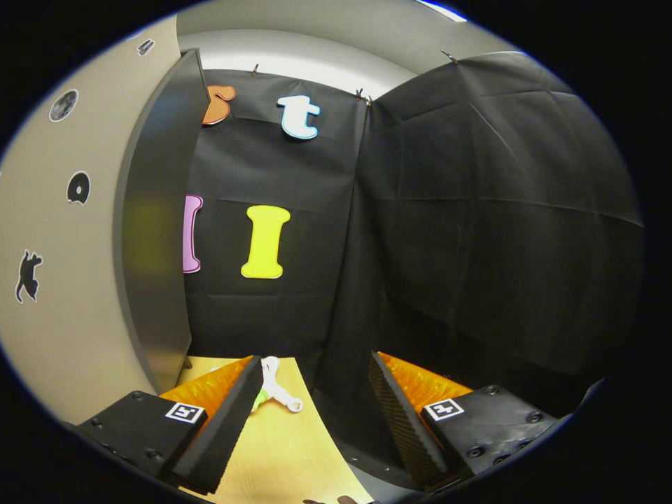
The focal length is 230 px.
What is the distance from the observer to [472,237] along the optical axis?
48.7 centimetres

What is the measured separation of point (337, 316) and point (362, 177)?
2.205 ft

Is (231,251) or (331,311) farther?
(331,311)

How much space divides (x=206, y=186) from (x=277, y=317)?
24.85 inches

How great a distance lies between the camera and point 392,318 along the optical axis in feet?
2.280

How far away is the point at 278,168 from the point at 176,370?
0.800 metres

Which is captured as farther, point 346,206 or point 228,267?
point 346,206

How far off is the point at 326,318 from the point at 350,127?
98.6 cm

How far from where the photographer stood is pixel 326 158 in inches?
32.80

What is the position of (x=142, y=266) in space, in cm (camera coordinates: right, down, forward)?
(-31.6, 2.5, 26.5)

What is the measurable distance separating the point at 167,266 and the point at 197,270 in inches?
12.09

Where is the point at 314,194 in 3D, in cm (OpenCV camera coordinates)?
(-7.9, -25.0, 83.4)

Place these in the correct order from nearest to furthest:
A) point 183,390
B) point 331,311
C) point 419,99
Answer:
point 183,390 < point 419,99 < point 331,311

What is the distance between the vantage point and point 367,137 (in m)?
0.856

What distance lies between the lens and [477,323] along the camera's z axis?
0.442 meters

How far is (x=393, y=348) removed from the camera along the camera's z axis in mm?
667

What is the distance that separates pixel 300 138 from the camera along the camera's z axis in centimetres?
75.9

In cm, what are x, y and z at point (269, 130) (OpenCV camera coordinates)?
(-23.6, -52.7, 70.7)

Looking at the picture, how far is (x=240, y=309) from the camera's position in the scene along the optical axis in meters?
0.768

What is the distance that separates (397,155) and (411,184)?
0.500 feet

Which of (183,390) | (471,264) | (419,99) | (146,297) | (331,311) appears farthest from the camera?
(331,311)

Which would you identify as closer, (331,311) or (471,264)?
(471,264)

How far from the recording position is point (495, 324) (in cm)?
39.8
